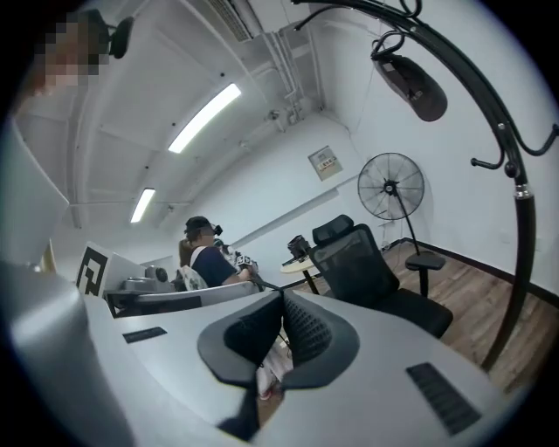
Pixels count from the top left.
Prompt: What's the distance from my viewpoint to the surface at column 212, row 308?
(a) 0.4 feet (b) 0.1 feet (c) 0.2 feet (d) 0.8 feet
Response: c

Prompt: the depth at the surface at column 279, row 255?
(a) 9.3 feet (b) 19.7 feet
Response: a

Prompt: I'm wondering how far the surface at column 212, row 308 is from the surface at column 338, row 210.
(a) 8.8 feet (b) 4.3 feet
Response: a

